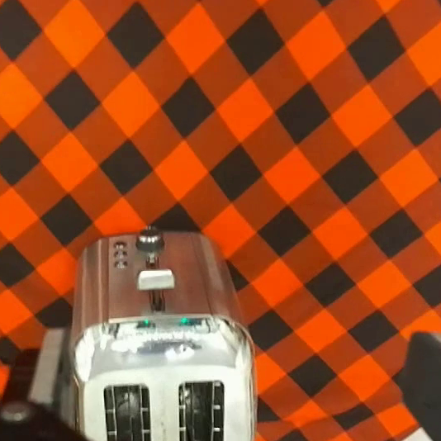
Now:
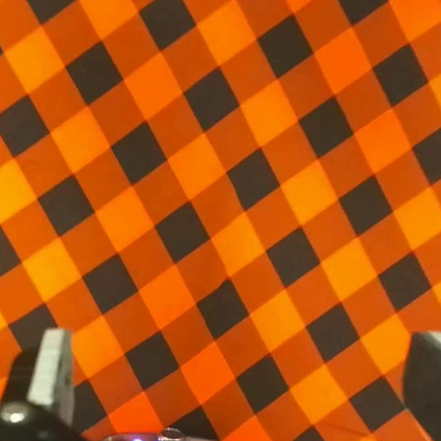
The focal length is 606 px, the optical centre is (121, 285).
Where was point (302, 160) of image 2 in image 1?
out of view
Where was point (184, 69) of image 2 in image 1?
out of view
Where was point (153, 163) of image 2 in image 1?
out of view
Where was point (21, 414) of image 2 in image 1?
on the gripper
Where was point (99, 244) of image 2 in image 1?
[51, 63]
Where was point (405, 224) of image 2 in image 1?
out of view
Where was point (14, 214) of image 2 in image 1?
out of view
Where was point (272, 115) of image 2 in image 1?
out of view
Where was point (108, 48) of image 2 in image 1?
out of view
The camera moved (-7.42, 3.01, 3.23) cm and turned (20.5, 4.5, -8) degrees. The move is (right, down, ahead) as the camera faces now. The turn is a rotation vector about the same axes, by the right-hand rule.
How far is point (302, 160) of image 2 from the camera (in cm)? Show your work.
In image 1: out of view, so can't triangulate
Estimated depth: about 55.3 cm
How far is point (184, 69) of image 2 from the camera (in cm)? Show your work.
In image 1: out of view, so can't triangulate
Estimated depth: about 54.4 cm
